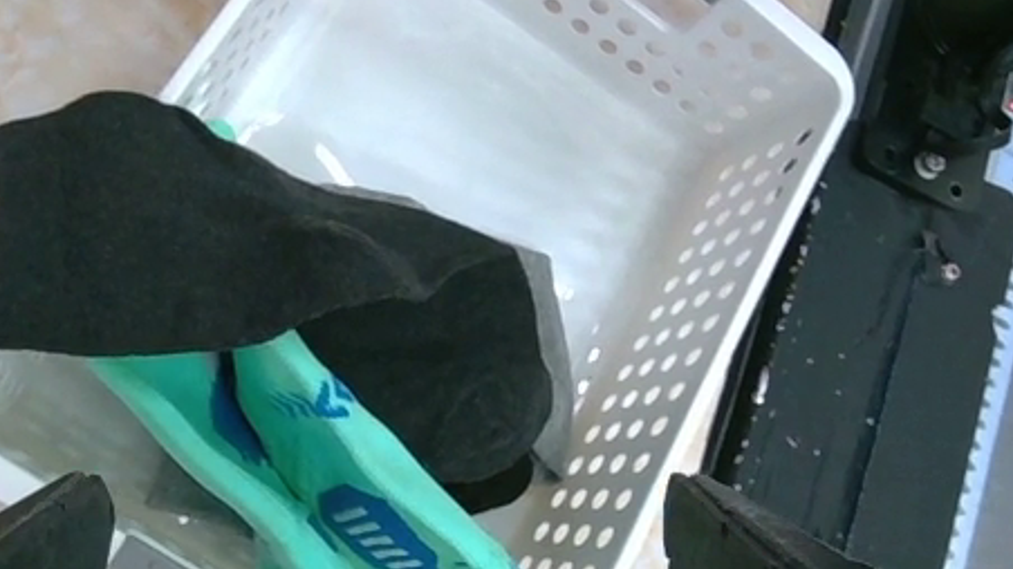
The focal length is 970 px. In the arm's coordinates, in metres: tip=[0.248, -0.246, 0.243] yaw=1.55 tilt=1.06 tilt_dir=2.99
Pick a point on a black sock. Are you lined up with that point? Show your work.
Black sock: at (180, 243)
Going straight down, the gripper lands at: (273, 526)
Offset right in the image ≈ -0.031 m
Offset up in the image ≈ 0.070 m
Image right, in the arm's axes = (cos(yaw), sin(yaw)) = (cos(1.55), sin(1.55)) = (0.021, 1.000)
Image up, in the arm's axes = (-sin(yaw), cos(yaw)) = (-1.000, 0.021)
Move = offset right × image right + offset up × image up = -0.031 × (0.021, 1.000) + 0.070 × (-1.000, 0.021) = (-0.071, -0.030) m
New position = tip + move = (0.248, -0.246) + (-0.071, -0.030) = (0.177, -0.276) m
Distance to move = √((-0.071)² + (-0.030)²) = 0.077 m
Lined up (within 0.02 m)? 0.077 ≥ 0.02, so no
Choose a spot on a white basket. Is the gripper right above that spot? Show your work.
White basket: at (763, 41)
Going straight down, the gripper lands at: (273, 526)
Offset right in the image ≈ 0.185 m
Offset up in the image ≈ 0.187 m
Image right, in the arm's axes = (cos(yaw), sin(yaw)) = (cos(1.55), sin(1.55)) = (0.021, 1.000)
Image up, in the arm's axes = (-sin(yaw), cos(yaw)) = (-1.000, 0.021)
Move = offset right × image right + offset up × image up = 0.185 × (0.021, 1.000) + 0.187 × (-1.000, 0.021) = (-0.183, 0.189) m
New position = tip + move = (0.248, -0.246) + (-0.183, 0.189) = (0.065, -0.057) m
Distance to move = √((-0.183)² + 0.189²) = 0.263 m
Lined up (within 0.02 m)? 0.263 ≥ 0.02, so no
